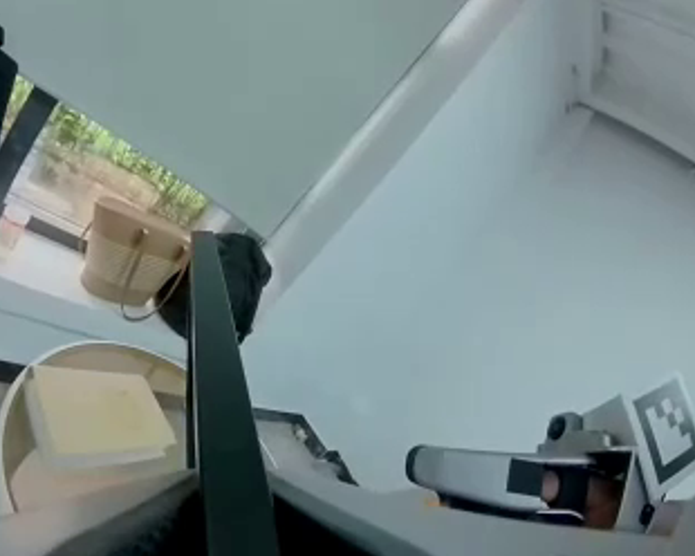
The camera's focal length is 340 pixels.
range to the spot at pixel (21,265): 617mm
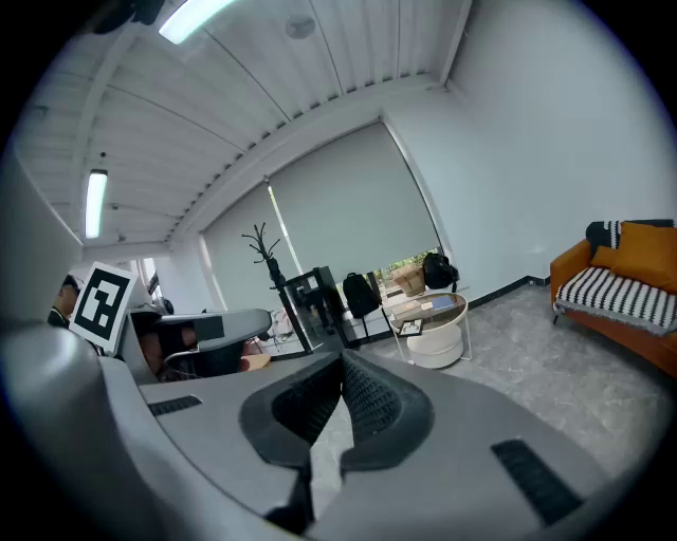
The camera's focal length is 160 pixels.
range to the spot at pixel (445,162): 1413mm
